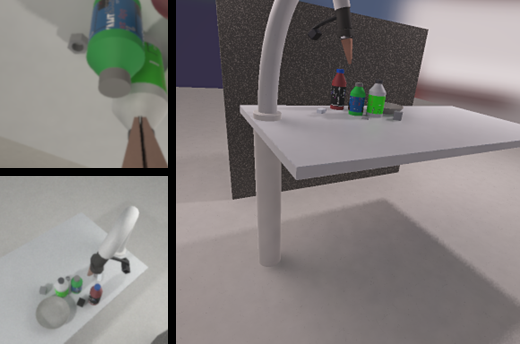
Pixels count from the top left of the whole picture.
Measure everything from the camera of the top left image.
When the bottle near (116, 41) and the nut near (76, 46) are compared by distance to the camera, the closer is the bottle.
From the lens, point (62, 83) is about 44 cm away.
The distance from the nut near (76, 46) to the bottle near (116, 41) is 13 cm.
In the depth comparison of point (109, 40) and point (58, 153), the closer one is point (109, 40).
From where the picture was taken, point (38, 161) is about 235 cm away.
